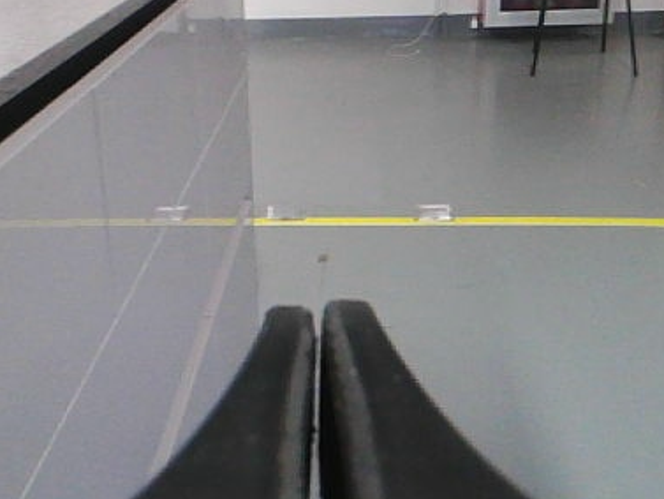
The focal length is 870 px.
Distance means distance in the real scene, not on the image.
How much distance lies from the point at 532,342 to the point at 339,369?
6.081 ft

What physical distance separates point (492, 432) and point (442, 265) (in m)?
0.665

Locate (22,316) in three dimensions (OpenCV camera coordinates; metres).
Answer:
(-0.180, 0.038, 0.509)

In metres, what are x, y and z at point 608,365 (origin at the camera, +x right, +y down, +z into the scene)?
(0.559, 0.232, 1.820)

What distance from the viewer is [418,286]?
2133 mm

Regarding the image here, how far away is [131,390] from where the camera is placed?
2.431ft

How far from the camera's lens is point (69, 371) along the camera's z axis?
23.28 inches

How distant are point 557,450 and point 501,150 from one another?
1.584 m

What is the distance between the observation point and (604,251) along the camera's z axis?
2291 millimetres

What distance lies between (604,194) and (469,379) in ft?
3.604

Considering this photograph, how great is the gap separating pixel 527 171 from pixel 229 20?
5.971ft

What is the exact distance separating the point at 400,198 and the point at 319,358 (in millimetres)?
2528

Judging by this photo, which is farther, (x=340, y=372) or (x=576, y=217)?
(x=576, y=217)

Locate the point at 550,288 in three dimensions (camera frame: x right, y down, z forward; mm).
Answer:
(520, 91, 2114)

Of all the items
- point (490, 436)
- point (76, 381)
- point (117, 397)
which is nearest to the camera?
point (76, 381)

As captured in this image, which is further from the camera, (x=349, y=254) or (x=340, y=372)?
(x=349, y=254)

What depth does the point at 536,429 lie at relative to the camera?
1635mm

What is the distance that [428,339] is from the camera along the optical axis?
1912 mm

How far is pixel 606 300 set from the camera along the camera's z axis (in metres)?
2.057

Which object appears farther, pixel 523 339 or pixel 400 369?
pixel 523 339

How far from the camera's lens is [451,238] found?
93.45 inches

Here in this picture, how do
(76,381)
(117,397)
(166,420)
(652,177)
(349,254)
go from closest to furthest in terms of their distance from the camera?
(76,381), (117,397), (166,420), (349,254), (652,177)

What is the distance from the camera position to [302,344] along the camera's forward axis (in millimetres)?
113
